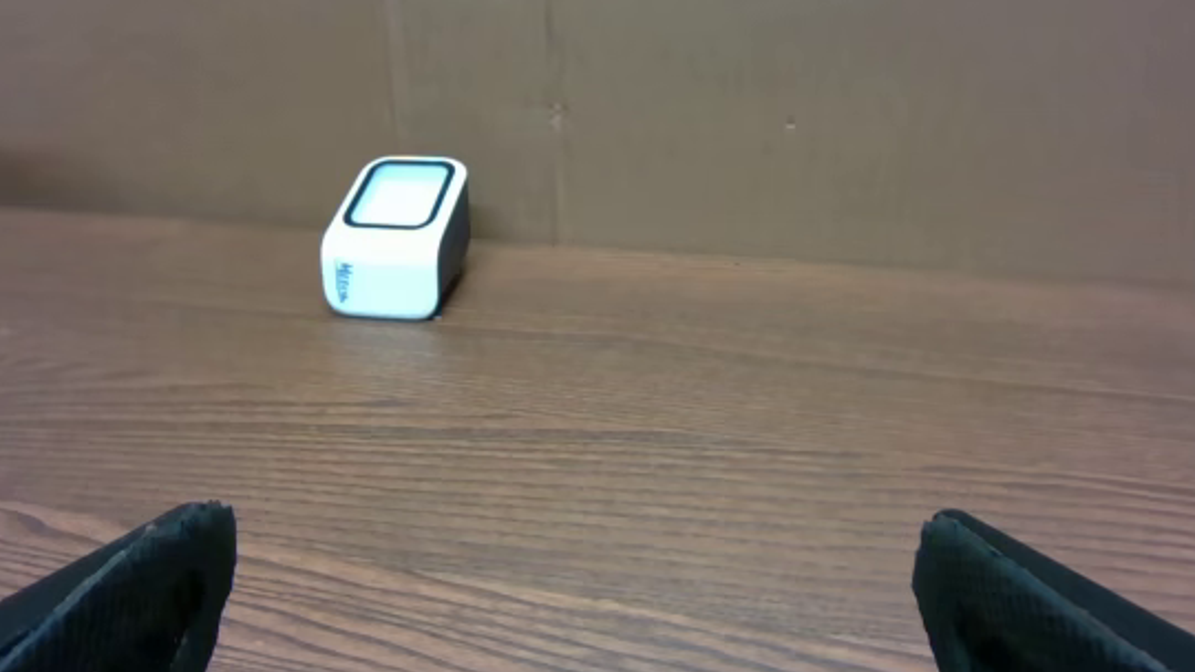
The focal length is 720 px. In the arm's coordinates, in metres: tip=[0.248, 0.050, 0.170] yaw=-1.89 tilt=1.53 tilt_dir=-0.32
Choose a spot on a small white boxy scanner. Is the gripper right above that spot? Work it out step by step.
Small white boxy scanner: pixel (398, 231)
Spot straight below the gripper: below the image
Offset right in the image ≈ -0.132 m
Offset up in the image ≈ 0.411 m
Image right, in the arm's axes = (cos(yaw), sin(yaw)) = (cos(-1.89), sin(-1.89)) = (-0.314, -0.949)
Image up, in the arm's axes = (-sin(yaw), cos(yaw)) = (0.949, -0.314)
Move = offset right × image right + offset up × image up = -0.132 × (-0.314, -0.949) + 0.411 × (0.949, -0.314) = (0.431, -0.004) m
Target = tip + move = (0.248, 0.050) + (0.431, -0.004) = (0.679, 0.046) m
Length of the move = √(0.431² + (-0.004)²) = 0.431 m
Lined up (within 0.02 m)? 0.431 ≥ 0.02, so no
